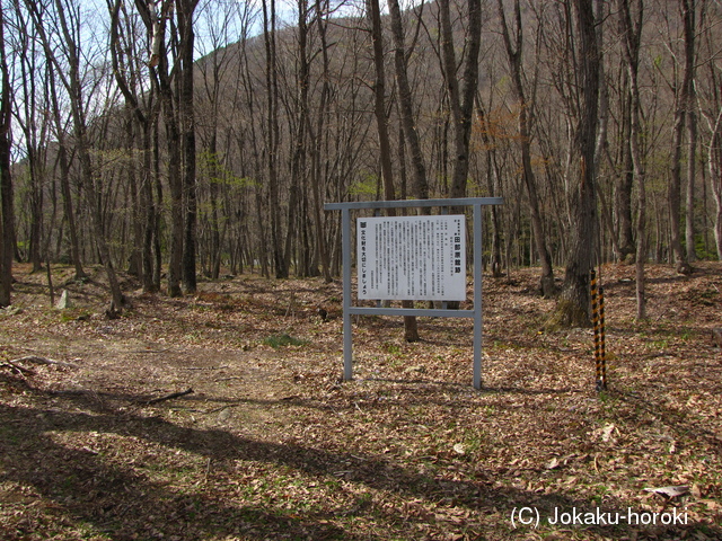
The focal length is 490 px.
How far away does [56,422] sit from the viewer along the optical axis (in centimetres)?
475

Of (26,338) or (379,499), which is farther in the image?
(26,338)

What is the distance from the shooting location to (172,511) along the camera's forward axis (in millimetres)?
3453

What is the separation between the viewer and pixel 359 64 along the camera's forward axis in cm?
1241

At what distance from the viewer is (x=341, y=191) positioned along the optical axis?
79.7ft

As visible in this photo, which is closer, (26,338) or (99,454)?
(99,454)

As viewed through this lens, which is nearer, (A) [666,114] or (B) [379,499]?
(B) [379,499]

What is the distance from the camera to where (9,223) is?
1454 centimetres

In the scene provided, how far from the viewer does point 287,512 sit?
3455 mm

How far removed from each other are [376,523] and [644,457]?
92.8 inches

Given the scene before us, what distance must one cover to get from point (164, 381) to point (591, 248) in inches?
296

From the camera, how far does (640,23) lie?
10.9m

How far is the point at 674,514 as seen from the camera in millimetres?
3301

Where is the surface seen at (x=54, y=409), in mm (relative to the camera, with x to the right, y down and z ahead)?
(-3143, 1430, 5055)

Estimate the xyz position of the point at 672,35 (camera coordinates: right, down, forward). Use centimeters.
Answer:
(1008, -760, 1592)

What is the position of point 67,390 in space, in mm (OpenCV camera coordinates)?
(-3372, 1378, 5652)

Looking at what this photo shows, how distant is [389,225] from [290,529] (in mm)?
3577

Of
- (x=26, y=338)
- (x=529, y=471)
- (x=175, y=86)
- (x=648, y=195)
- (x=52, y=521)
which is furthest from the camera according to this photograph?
(x=648, y=195)

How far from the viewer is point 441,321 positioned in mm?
11961

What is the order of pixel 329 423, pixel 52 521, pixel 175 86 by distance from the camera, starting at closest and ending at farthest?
1. pixel 52 521
2. pixel 329 423
3. pixel 175 86

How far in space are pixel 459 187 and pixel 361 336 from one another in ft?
12.4

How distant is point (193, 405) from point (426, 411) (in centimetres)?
256

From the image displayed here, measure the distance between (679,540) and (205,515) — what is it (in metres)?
3.08
